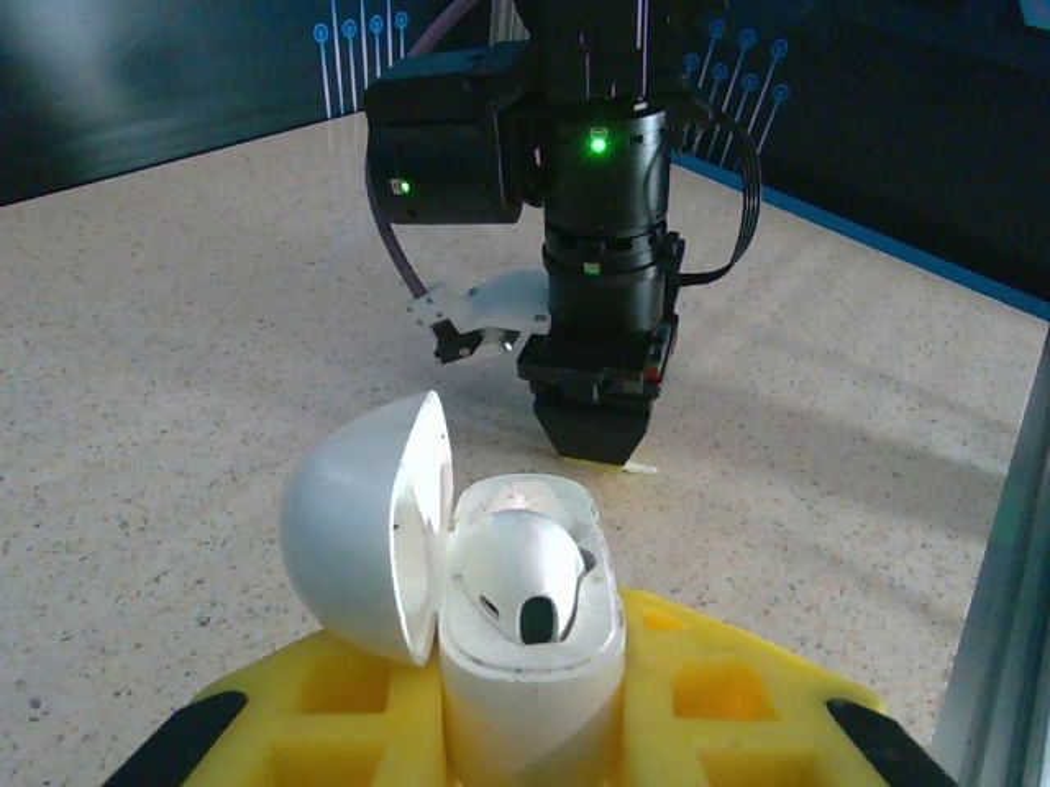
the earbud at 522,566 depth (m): 0.065
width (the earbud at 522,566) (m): 0.014
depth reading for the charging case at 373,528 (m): 0.060
